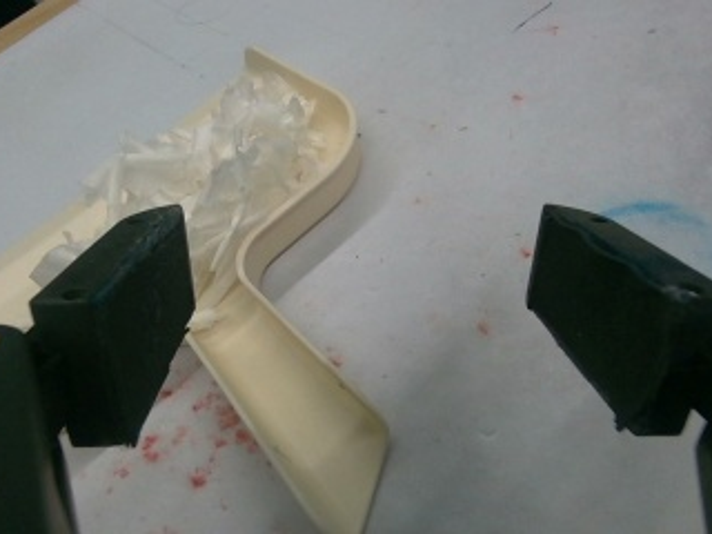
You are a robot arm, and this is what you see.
| estimated 3D distance, the spot at 361,421 to the spot at 36,156 | 222 millimetres |
| the spot at 597,357 distance from lens | 88 millimetres |
| point-to-point distance the spot at 597,357–the spot at 417,270 | 76 millimetres |
